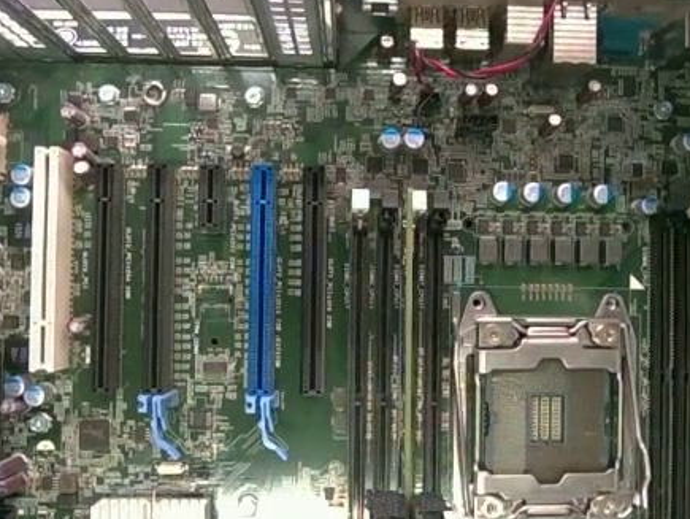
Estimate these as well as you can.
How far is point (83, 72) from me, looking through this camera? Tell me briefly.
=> Approximately 260 millimeters.
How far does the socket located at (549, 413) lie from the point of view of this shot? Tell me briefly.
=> Approximately 249 millimeters.
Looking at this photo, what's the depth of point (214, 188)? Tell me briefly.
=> Around 250 millimeters.
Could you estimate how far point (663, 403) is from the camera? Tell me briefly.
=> The depth is 247 millimeters.
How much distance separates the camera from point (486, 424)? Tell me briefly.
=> Close to 249 millimeters.
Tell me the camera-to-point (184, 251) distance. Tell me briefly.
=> I'd say 255 millimeters.
